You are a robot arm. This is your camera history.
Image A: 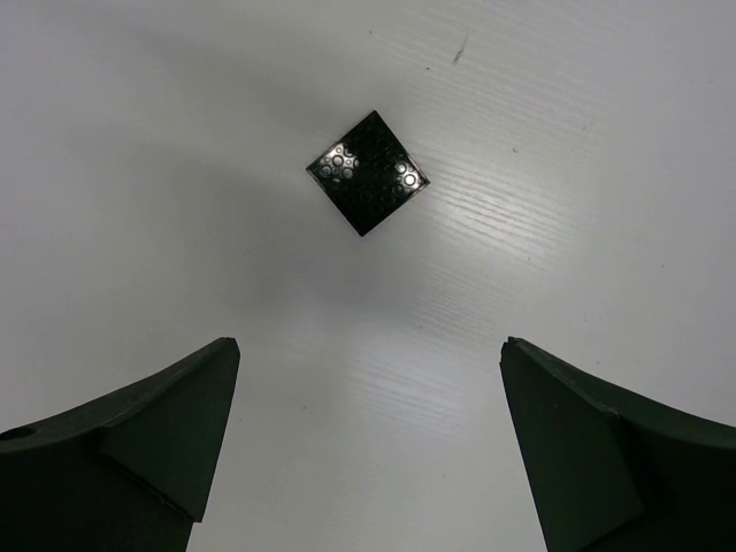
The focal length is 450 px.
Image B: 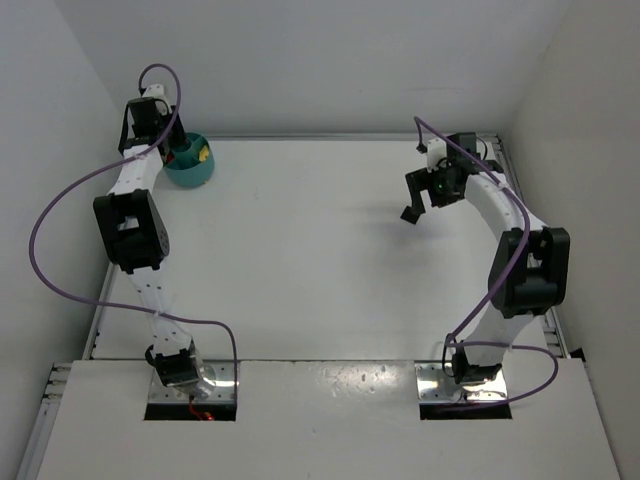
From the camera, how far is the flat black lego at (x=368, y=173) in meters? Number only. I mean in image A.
0.244
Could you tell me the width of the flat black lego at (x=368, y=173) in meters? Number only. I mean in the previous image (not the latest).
0.048
